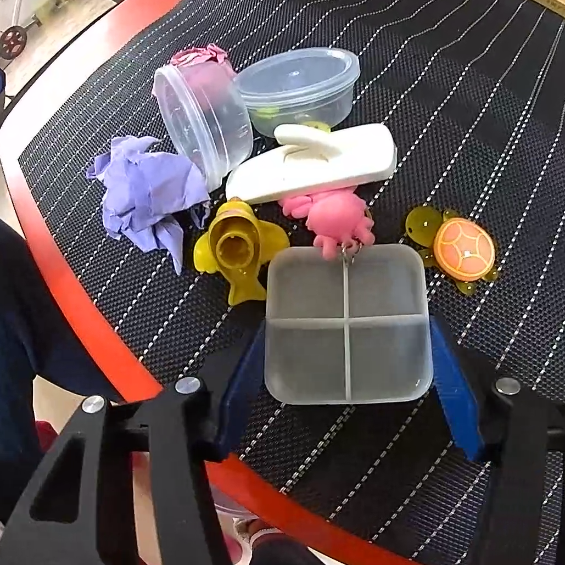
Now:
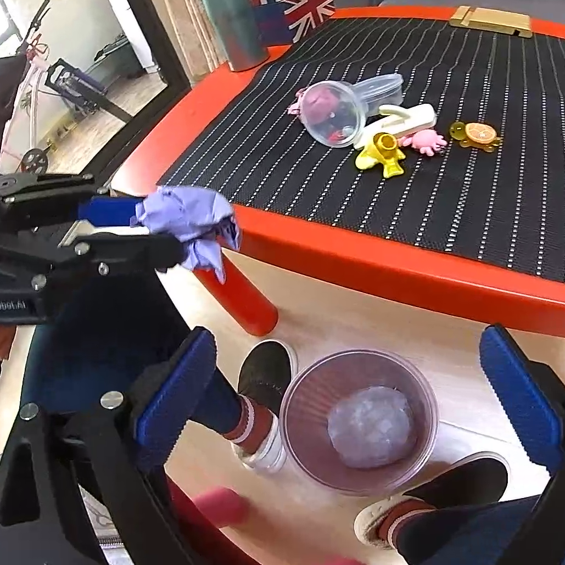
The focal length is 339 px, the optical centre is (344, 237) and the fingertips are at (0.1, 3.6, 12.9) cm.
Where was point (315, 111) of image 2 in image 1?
[170, 107]
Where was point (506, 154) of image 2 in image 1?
[494, 304]
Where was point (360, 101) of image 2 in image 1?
[245, 109]
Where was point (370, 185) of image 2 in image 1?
[209, 306]
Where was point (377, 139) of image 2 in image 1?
[215, 241]
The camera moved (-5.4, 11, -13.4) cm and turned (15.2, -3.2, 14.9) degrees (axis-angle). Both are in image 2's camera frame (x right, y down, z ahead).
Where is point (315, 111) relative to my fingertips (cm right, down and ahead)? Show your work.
Match in image 1: (170, 107)
Lens distortion: noticeable, but triangulation still works here
With the camera's turn undone = (170, 107) rotated by (-15.2, 3.2, -14.9) degrees = (186, 246)
Shift in y = 246 - 111 = 135 px
Pixels from centre = 246 - 237 = 9 px
Depth = (focal length * move down - pixels from centre * move ahead) / shift = (339 * 11 - 9 * (-13.4)) / 135 = (3729 - (-120.6)) / 135 = 3849.6 / 135 = 28.5 cm
Right of the camera: about -2.6 cm
Down from the camera: about -11.2 cm
From the fingertips = (right, down, depth) - fingertips = (-2.6, -11.2, 28.5) - (0.1, 3.6, 12.9) = (-2.7, -14.8, 15.6) cm
If I closed now, would that point be between the fingertips? no
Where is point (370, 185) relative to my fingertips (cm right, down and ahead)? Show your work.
Match in image 1: (209, 306)
Lens distortion: small
With the camera's turn undone = (209, 306) rotated by (-15.2, 3.2, -14.9) degrees = (253, 439)
Shift in y = 439 - 185 = 254 px
Pixels from centre = 439 - 237 = 202 px
Depth = (focal length * move down - pixels from centre * move ahead) / shift = (339 * 11 - 202 * (-13.4)) / 254 = (3729 - (-2706.8)) / 254 = 6435.8 / 254 = 25.3 cm
Right of the camera = (x - centre x) * depth / focal length = (370 - 344) * 25.3 / 339 = 1.9 cm
Down from the camera = (y - centre y) * depth / focal length = (185 - 237) * 25.3 / 339 = -3.9 cm
From the fingertips = (right, down, depth) - fingertips = (1.9, -3.9, 25.3) - (0.1, 3.6, 12.9) = (1.8, -7.5, 12.4) cm
If I closed now, would that point be between the fingertips? no
